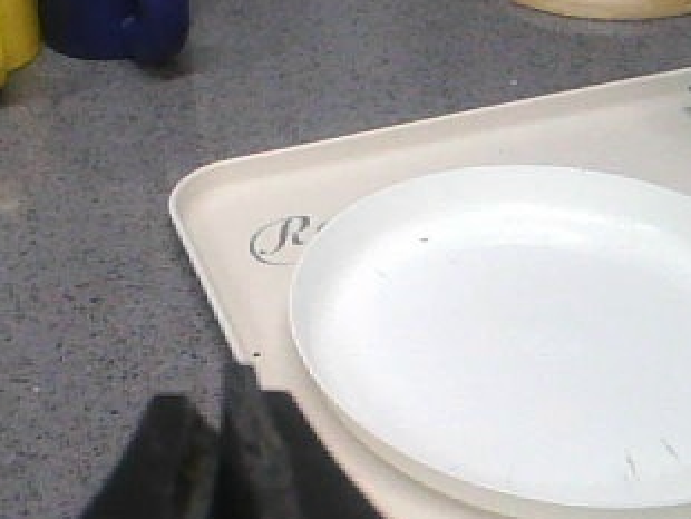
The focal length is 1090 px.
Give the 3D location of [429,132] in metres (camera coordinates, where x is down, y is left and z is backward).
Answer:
(-0.060, -0.039, -0.518)

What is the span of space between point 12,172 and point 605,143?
278 mm

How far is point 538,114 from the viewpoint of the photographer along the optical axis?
0.536 meters

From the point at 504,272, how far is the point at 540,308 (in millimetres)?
24

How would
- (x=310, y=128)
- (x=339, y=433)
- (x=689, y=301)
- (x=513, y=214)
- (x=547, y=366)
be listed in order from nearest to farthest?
(x=339, y=433) < (x=547, y=366) < (x=689, y=301) < (x=513, y=214) < (x=310, y=128)

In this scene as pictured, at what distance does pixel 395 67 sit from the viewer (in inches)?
23.30

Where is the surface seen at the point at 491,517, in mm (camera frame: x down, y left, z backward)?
(78, -43, -343)

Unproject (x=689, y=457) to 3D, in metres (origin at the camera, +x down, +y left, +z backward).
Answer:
(0.062, -0.107, -0.364)

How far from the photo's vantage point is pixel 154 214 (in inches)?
18.82

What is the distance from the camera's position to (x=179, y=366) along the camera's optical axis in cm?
39.8

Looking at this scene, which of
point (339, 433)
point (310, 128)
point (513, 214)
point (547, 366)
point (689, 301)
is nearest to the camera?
point (339, 433)

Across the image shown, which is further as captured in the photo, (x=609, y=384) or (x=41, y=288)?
(x=41, y=288)

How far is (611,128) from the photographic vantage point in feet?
1.751

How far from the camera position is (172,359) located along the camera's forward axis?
0.400m

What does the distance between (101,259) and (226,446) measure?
0.351 metres

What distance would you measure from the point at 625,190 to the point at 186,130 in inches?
8.22

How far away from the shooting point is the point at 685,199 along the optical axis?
45.7 centimetres

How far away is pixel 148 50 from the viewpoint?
57.6 cm

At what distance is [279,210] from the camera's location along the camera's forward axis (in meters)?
0.478

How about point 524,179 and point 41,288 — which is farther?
point 524,179

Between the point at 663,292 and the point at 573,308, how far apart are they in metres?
0.035

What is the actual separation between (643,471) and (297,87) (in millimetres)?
290
